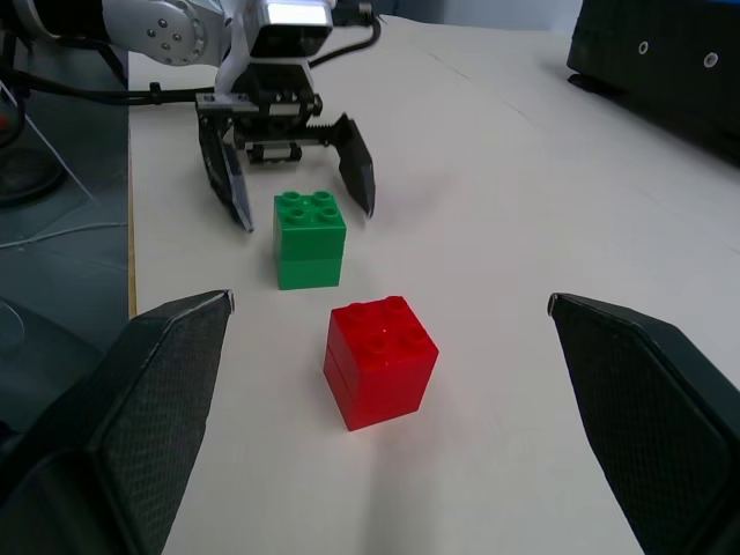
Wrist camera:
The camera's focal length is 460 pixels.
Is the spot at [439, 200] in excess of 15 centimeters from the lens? yes
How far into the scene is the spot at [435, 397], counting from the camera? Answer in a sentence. Seen from the camera, the spot at [435, 397] lies at a depth of 19.5 centimeters.
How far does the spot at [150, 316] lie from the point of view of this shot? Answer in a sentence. The distance between the lens and the spot at [150, 316] is 7.7 centimeters.
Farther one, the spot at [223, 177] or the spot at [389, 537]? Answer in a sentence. For the spot at [223, 177] versus the spot at [389, 537], the deeper object is the spot at [223, 177].
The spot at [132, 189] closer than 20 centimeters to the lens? no
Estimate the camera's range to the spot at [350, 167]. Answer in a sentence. Relative to the camera, the spot at [350, 167] sits at a depth of 29.9 centimeters.
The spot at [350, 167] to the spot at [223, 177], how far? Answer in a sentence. The spot at [223, 177] lies at a distance from the spot at [350, 167] of about 8.4 centimeters.
